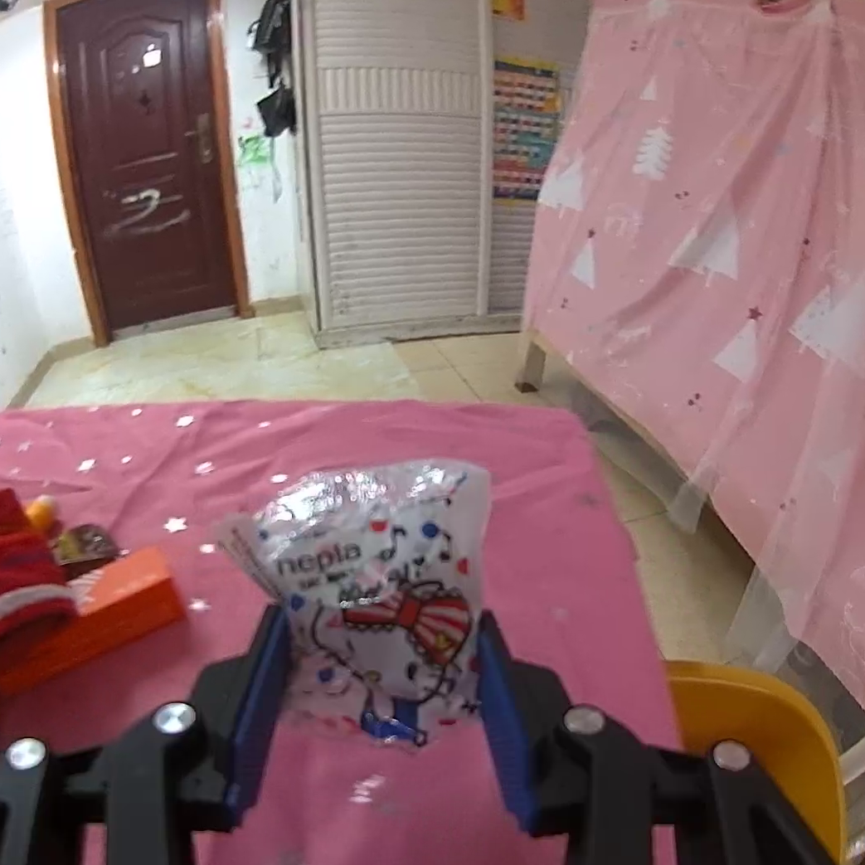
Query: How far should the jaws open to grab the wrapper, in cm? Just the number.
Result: 4.9
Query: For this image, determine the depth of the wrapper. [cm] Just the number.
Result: 10.7
